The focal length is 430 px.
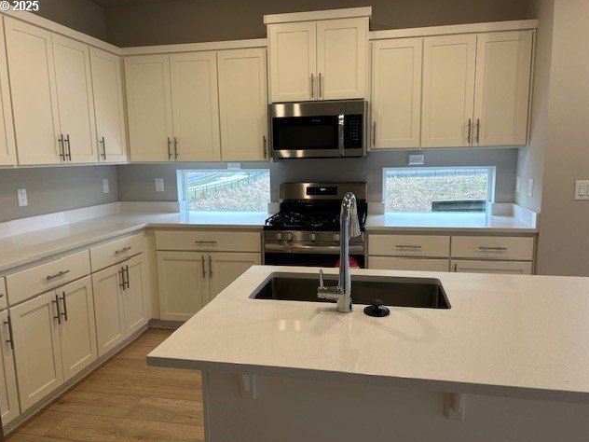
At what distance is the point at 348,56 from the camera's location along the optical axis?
3180 millimetres

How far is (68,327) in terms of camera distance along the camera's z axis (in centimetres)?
257

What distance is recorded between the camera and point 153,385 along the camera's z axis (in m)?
2.73

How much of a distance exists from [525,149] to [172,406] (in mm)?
3042

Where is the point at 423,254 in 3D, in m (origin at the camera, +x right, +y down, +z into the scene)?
(0.94, 0.24, 3.08)

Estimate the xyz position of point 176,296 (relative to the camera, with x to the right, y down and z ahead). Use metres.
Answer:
(-0.96, 0.61, 3.47)

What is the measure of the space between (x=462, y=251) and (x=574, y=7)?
1.70m

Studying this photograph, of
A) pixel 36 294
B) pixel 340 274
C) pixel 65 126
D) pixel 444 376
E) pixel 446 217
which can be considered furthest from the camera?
pixel 446 217

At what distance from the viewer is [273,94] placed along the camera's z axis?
331 centimetres

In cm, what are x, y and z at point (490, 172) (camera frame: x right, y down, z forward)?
(165, -41, 357)

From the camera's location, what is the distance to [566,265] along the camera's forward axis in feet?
9.52

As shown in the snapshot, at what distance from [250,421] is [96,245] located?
1.93 meters

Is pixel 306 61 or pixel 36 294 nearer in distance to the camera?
pixel 36 294

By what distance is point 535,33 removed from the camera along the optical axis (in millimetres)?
3004

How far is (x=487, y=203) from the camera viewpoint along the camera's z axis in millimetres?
3613

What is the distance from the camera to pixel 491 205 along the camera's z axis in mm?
3547

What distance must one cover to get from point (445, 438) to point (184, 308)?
2619 mm

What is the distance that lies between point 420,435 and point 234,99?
2865 millimetres

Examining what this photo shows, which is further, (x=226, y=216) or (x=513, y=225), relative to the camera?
(x=226, y=216)

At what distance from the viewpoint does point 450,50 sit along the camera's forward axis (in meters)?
3.13

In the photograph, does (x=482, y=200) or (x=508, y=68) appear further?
(x=482, y=200)

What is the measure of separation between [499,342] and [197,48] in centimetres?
316

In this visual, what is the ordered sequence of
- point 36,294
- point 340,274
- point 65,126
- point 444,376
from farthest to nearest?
point 65,126 → point 36,294 → point 340,274 → point 444,376
